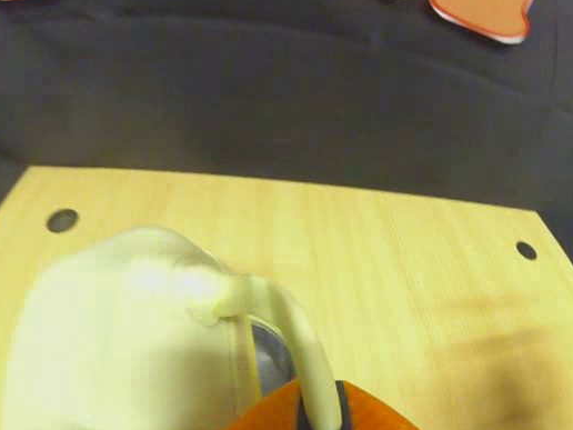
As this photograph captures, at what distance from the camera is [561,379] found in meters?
0.366

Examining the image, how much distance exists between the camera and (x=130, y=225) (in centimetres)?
53.5

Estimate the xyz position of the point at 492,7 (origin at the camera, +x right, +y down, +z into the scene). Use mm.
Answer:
(253, -314, 327)

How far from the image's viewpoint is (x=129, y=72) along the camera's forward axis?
0.441m

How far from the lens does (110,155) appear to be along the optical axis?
0.565m

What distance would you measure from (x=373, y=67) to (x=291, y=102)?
5.13 inches

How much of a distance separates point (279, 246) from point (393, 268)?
0.183 meters

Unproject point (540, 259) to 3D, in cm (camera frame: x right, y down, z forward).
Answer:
(52.4, 9.9, 59.6)

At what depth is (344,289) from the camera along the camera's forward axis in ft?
1.594

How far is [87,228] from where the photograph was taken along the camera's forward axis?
0.515 meters

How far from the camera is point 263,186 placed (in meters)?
0.660

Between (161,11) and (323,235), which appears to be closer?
(161,11)

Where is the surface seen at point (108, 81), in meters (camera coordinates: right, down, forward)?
(-0.270, -0.226, 0.449)

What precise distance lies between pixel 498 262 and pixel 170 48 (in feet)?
2.215

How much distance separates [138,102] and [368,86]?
1.112ft

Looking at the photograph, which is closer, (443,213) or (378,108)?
(378,108)

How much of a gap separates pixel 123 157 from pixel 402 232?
514 mm

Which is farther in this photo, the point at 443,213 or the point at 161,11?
the point at 443,213

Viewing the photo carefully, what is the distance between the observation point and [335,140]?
540 mm

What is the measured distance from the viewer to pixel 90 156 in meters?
0.563

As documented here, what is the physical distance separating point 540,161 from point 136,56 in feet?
2.339
